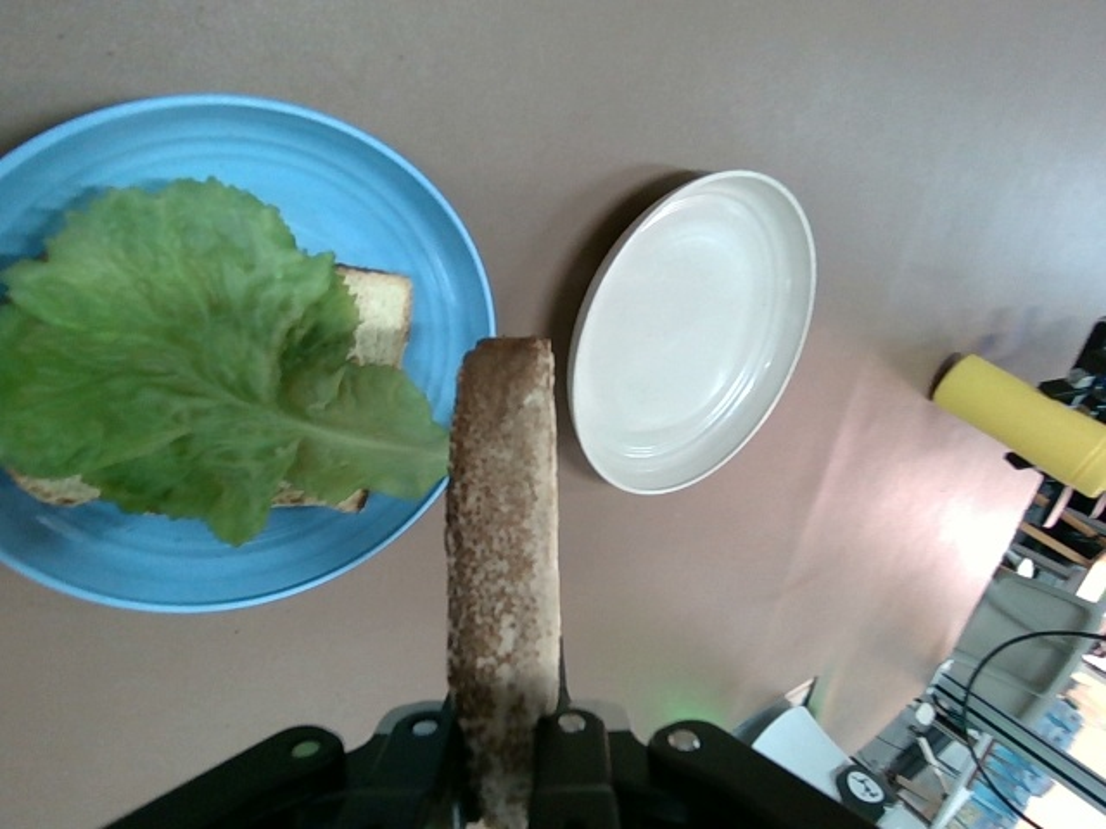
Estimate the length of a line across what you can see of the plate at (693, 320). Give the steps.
Actual size ≈ 19.9 cm
Opposite edges: (614, 484), (767, 176)
Size in pixels = sqrt((767 - 614)^2 + (484 - 176)^2) = 344 px
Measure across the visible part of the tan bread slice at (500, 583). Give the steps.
Actual size ≈ 1.9 cm
Opposite edges: (448, 584), (557, 583)
Size in pixels = sqrt((557 - 448)^2 + (584 - 583)^2) = 109 px
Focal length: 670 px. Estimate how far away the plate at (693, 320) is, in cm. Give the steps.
Depth = focal length * actual size / size in pixels = 670 * 19.9 / 344 = 38.8 cm
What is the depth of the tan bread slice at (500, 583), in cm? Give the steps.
Depth = focal length * actual size / size in pixels = 670 * 1.9 / 109 = 11.7 cm
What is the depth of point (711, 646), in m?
0.636
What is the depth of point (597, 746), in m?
0.110
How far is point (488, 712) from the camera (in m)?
0.114
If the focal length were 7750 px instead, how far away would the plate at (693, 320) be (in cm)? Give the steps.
Depth = focal length * actual size / size in pixels = 7750 * 19.9 / 344 = 448.3 cm
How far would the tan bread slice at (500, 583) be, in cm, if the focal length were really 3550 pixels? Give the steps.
Depth = focal length * actual size / size in pixels = 3550 * 1.9 / 109 = 61.9 cm
